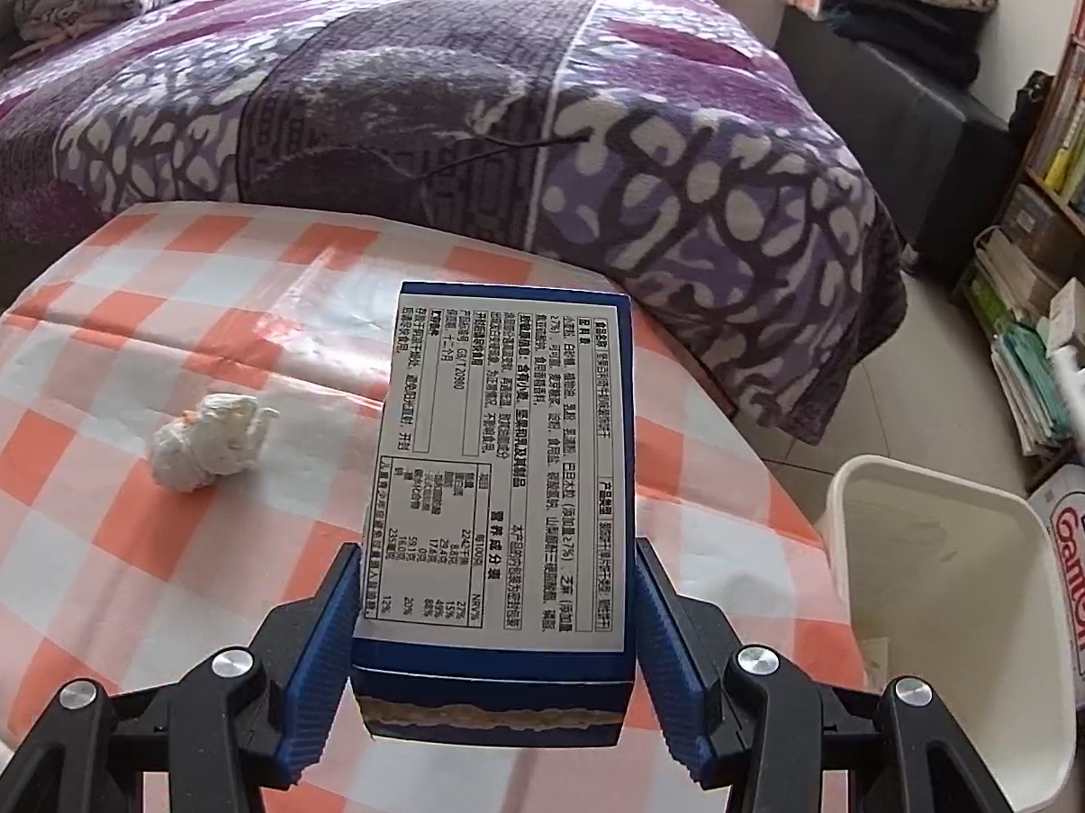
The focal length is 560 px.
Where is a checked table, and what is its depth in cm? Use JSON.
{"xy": [58, 634], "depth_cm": 18.9}
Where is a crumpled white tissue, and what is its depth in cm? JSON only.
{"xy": [206, 440], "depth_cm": 22.1}
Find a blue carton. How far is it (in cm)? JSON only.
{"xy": [508, 481], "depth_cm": 11.1}
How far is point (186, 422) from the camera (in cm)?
23.2
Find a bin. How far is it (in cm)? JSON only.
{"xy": [949, 598], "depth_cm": 32.2}
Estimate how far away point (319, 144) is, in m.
0.39
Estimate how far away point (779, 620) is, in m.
0.21
